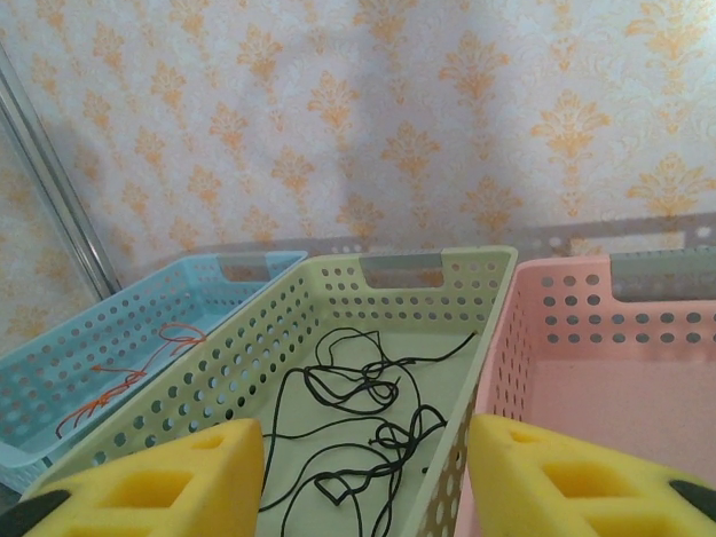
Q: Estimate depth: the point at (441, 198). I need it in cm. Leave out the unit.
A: 44.2
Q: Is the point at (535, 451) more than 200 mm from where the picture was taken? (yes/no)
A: No.
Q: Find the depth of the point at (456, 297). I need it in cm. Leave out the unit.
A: 38.6
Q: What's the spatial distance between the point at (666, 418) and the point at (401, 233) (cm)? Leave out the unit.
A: 28.5
